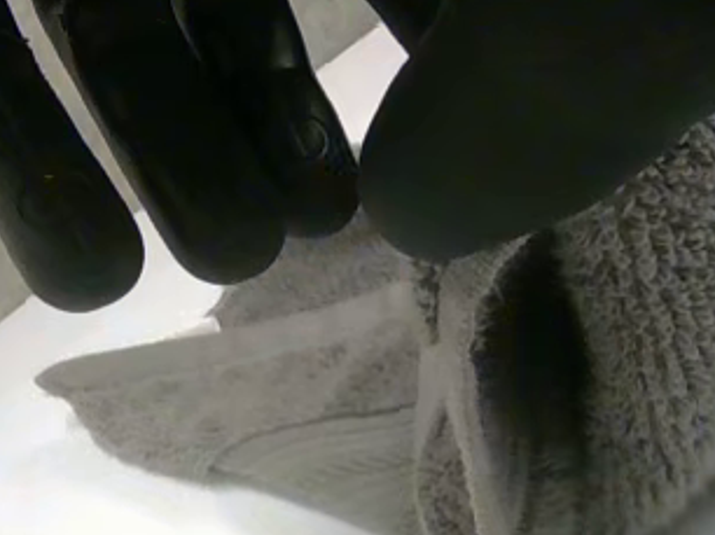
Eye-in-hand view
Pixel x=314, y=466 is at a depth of twenty-nine centimetres.
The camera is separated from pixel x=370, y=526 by twenty-six centimetres.
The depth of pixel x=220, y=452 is thirty-three centimetres.
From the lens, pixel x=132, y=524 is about thirty-four centimetres away.
